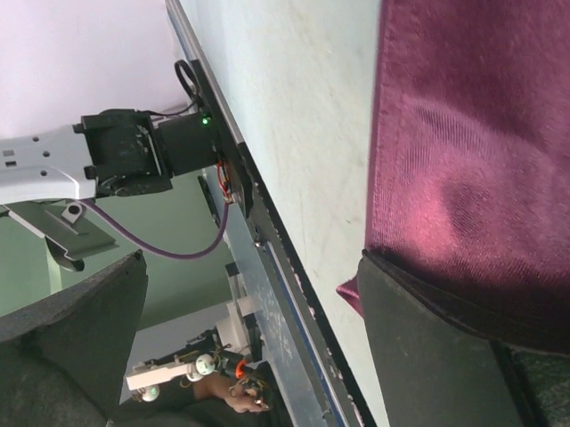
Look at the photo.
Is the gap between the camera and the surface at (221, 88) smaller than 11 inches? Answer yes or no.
No.
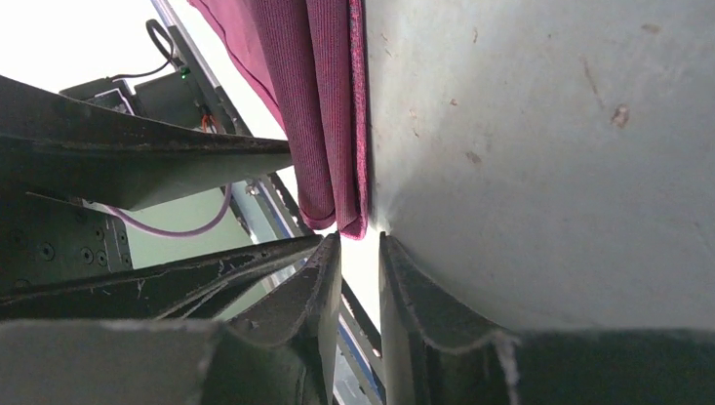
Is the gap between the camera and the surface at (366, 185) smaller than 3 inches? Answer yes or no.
No.
